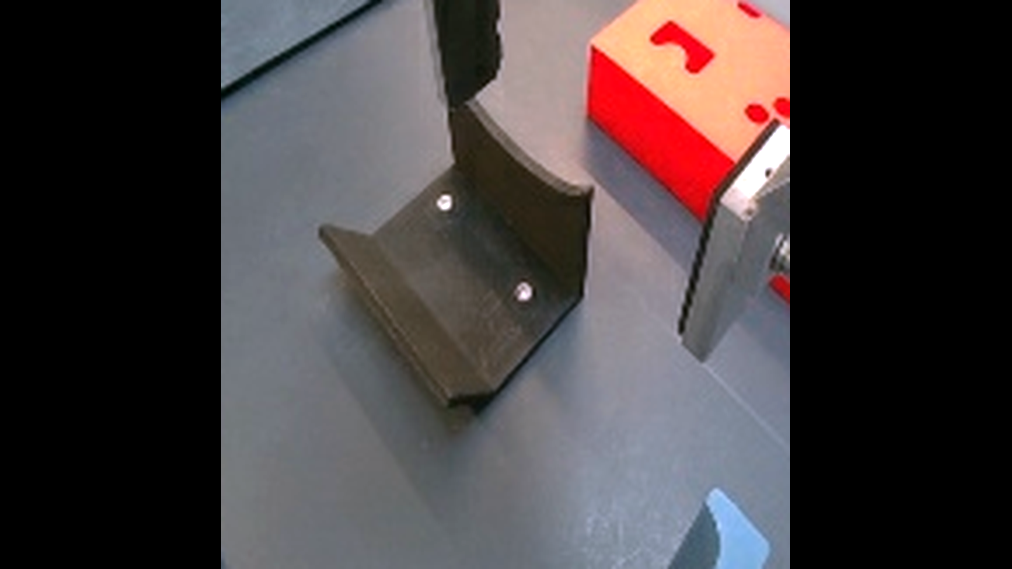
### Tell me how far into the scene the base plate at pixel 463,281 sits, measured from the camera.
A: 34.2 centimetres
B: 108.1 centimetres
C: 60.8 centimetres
A: 34.2 centimetres

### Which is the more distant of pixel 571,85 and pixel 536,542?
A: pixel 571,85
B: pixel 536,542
A: pixel 571,85

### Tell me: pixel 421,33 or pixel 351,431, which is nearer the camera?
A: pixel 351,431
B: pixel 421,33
A: pixel 351,431

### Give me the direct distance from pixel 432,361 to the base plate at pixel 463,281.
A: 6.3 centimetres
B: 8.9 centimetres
A: 6.3 centimetres

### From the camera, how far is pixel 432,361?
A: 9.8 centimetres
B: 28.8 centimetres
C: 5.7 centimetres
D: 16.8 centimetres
B: 28.8 centimetres

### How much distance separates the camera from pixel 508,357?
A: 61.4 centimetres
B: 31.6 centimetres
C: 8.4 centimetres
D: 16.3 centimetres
B: 31.6 centimetres

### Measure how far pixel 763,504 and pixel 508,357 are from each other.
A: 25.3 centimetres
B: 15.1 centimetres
B: 15.1 centimetres

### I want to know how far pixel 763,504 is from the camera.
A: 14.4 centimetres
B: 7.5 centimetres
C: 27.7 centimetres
C: 27.7 centimetres

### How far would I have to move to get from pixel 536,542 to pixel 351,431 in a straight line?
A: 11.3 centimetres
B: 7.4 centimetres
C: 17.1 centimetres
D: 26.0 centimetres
A: 11.3 centimetres

